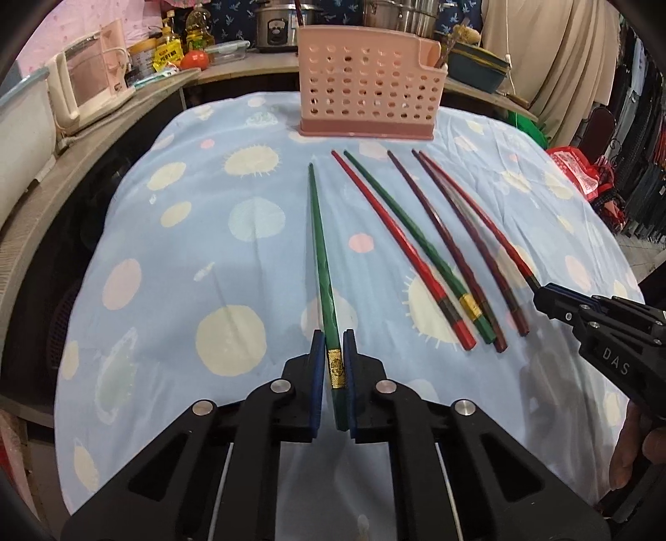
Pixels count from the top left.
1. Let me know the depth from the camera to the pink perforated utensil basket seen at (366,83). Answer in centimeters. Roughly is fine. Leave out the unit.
24
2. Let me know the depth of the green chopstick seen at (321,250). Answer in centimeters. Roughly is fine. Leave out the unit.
18
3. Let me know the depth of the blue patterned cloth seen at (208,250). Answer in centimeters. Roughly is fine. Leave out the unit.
18
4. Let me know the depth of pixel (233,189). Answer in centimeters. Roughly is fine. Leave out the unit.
22
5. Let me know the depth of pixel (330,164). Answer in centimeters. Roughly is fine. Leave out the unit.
25
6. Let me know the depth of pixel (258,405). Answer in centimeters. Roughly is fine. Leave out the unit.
6
